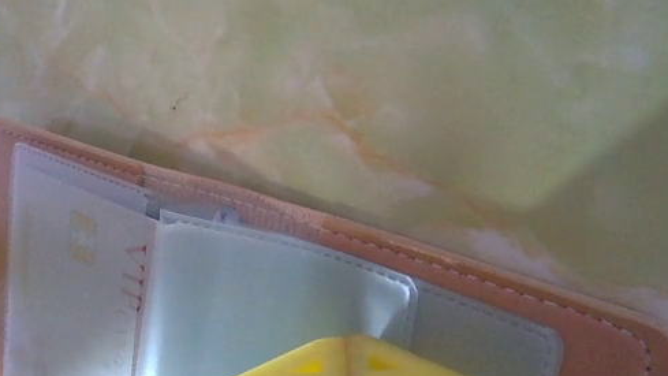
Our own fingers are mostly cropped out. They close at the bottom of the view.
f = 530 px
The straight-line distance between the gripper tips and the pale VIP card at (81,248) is 7 centimeters.
